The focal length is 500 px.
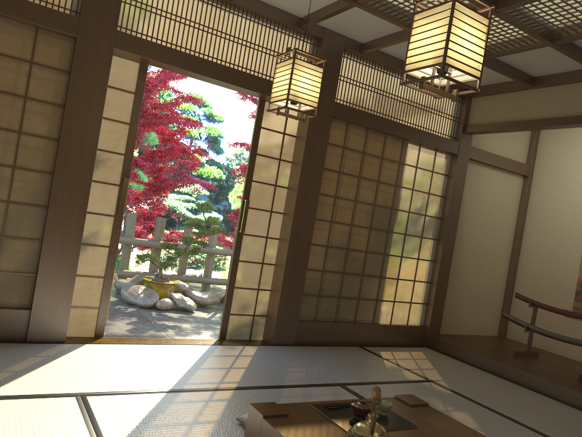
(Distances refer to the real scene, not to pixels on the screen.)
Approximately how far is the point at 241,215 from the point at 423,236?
7.32 feet

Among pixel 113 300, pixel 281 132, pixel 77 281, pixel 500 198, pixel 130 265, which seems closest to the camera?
pixel 77 281

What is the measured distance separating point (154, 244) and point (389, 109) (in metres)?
3.53

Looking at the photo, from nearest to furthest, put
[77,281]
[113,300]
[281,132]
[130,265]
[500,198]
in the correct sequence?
[77,281]
[281,132]
[113,300]
[500,198]
[130,265]

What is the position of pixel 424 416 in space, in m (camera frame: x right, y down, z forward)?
(0.65, 0.97, 2.46)

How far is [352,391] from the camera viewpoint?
372 cm

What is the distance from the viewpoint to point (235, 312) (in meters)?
4.69

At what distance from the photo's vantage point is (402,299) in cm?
562

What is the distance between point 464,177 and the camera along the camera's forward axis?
230 inches

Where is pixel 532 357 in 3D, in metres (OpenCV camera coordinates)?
(2.64, 1.51, 5.49)

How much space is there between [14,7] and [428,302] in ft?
15.9

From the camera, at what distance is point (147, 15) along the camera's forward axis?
395 cm

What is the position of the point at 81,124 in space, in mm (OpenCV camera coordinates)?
(-1531, -683, 3684)

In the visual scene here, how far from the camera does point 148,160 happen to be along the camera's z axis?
7.53 meters

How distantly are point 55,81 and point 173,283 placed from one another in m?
3.16

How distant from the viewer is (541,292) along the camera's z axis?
6181 mm

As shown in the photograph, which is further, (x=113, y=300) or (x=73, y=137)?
(x=113, y=300)

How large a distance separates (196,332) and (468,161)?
3585 mm

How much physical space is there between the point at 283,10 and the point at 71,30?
179cm

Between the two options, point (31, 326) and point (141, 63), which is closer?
point (31, 326)

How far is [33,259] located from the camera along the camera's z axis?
3681 millimetres

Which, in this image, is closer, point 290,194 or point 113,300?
point 290,194

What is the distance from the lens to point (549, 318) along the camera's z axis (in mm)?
6045
